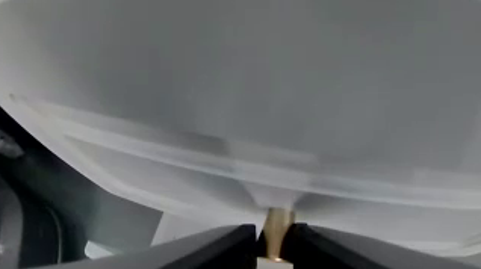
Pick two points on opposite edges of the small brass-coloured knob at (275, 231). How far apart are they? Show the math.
Real span ≈ 2.1 cm
Edge pixels: (266, 256), (283, 209)
Apparent span = √((283 − 266)² + (256 − 209)²) = 50 px
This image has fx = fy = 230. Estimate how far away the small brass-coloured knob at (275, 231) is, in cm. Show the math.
Depth = focal length × real span ÷ apparent span = 230 × 2.1 ÷ 50 = 9.7 cm
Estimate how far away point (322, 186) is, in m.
0.08
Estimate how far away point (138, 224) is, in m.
0.45
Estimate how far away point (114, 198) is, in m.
0.49
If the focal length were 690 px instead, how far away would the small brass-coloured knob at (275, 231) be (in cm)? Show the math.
Depth = focal length × real span ÷ apparent span = 690 × 2.1 ÷ 50 = 29.0 cm
